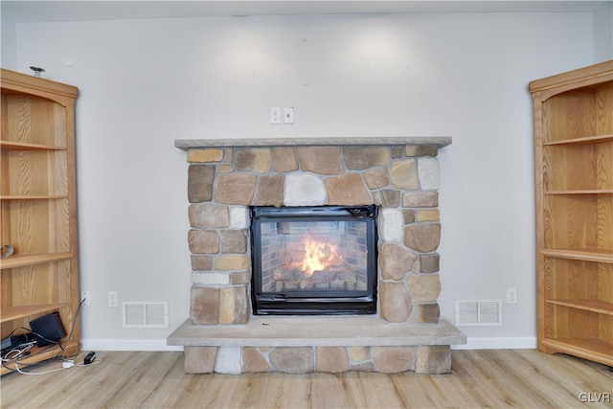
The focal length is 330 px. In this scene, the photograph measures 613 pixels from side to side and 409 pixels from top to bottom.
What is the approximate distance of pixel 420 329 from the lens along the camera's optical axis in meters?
2.01

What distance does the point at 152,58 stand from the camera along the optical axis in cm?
233

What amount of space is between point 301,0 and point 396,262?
1.79 meters

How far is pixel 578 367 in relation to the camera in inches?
80.0

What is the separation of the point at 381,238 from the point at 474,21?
1641mm

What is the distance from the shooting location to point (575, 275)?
2.26 m

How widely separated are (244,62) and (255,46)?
134mm

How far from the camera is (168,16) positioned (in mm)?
2295

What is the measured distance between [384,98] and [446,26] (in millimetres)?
656

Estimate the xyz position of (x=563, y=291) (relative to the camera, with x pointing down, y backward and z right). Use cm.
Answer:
(59, -226, 175)

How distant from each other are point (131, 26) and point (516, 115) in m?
2.76

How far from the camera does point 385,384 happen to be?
73.4 inches

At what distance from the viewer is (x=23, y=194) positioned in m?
2.28

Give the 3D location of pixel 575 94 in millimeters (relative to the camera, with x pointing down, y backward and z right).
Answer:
(-745, -2246, 1818)

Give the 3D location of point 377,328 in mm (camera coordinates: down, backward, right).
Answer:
(762, -2047, 440)

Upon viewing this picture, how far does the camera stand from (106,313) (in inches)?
93.1

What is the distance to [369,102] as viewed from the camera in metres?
2.30

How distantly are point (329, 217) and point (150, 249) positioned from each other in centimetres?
129
